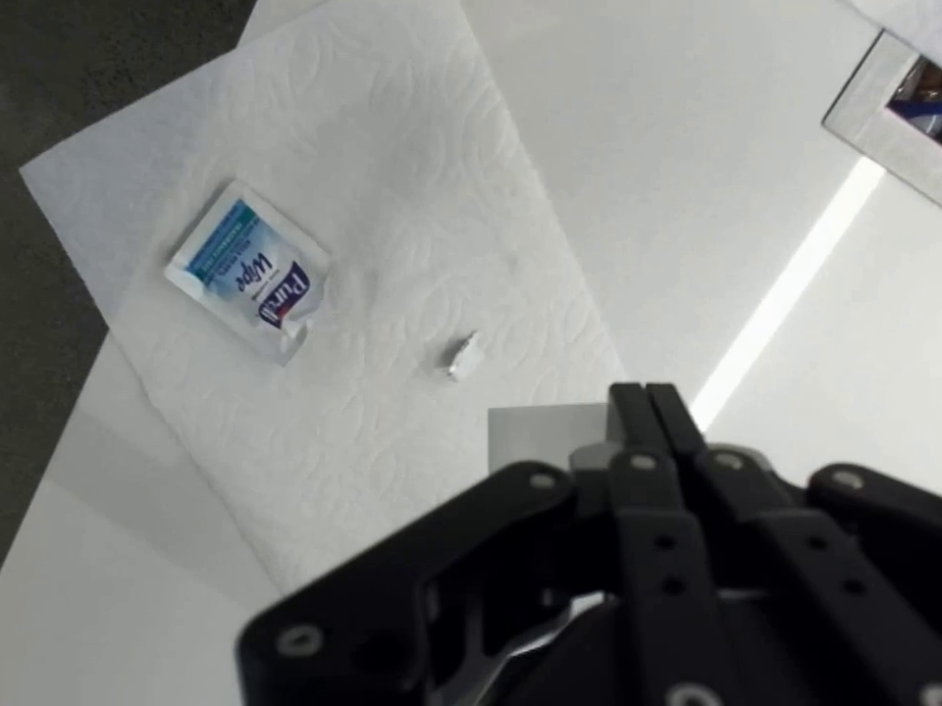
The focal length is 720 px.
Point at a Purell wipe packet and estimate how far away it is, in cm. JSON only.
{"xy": [255, 269], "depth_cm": 28.0}
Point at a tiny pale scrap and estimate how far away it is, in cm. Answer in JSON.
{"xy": [465, 357], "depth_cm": 29.6}
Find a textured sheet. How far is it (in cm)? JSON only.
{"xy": [377, 285], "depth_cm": 28.8}
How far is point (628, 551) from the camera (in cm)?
9.5
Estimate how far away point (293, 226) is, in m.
0.28
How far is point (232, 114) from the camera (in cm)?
26.8
